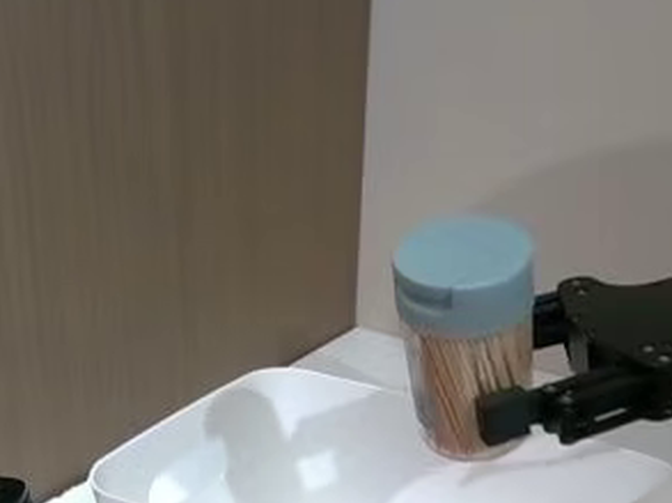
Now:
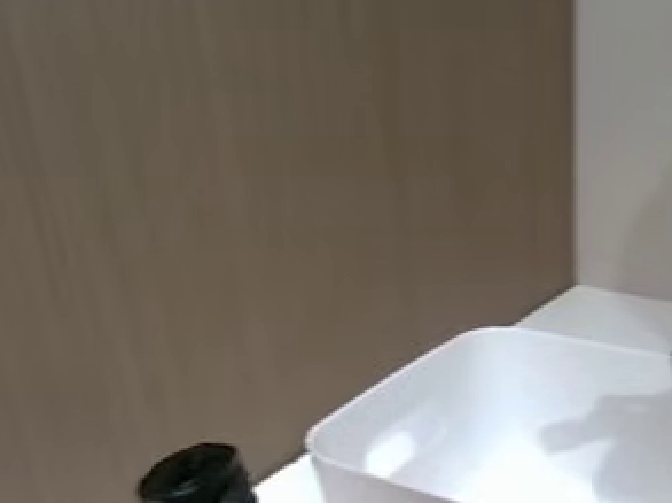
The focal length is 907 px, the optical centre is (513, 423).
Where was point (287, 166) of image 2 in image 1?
[71, 188]
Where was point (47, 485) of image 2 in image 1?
out of view
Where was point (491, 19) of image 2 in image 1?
[288, 62]
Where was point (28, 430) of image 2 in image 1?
out of view
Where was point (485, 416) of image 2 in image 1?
[271, 454]
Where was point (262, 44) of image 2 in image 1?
[51, 62]
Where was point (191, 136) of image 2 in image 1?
out of view
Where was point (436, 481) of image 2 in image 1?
out of view
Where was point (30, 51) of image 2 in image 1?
out of view
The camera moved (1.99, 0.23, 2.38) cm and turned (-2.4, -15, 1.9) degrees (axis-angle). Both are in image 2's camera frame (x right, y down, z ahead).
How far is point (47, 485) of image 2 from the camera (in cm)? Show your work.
Same point in image 1: out of view, so can't triangulate
Depth by eye ≈ 52.2 cm
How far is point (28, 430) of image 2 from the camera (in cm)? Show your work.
Same point in image 1: out of view, so can't triangulate
Depth by eye ≈ 50.5 cm
